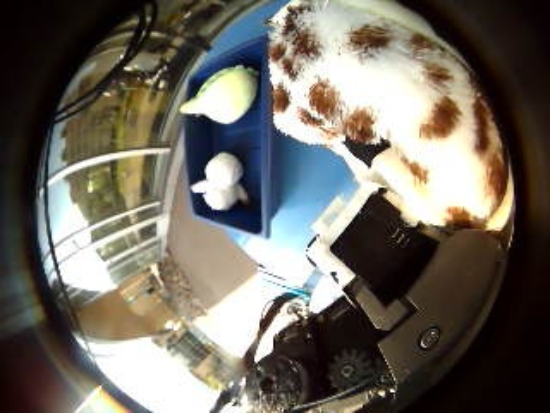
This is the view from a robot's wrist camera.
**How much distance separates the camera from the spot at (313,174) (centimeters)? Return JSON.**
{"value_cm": 26.5}

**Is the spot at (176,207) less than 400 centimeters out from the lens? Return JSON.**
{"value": true}

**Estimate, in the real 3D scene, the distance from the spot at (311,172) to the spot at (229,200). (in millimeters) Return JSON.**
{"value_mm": 199}

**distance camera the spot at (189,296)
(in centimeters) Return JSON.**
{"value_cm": 335.0}

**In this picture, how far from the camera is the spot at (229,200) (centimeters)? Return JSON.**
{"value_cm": 30.5}

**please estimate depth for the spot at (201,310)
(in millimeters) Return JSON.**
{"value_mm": 3363}

